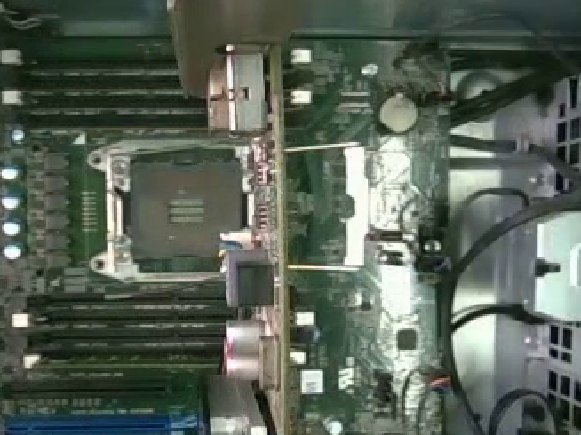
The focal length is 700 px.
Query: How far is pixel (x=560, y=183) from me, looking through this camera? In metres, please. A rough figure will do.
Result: Looking through the camera, pixel (x=560, y=183) is about 0.40 m away.
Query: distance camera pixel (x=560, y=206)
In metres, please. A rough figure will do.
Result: The distance between the lens and pixel (x=560, y=206) is 0.33 m.
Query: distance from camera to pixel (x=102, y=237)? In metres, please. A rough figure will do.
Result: The distance from the camera to pixel (x=102, y=237) is 0.37 m.
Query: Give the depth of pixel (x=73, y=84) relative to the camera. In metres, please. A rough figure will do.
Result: Measured from the camera, pixel (x=73, y=84) is 0.36 m away.
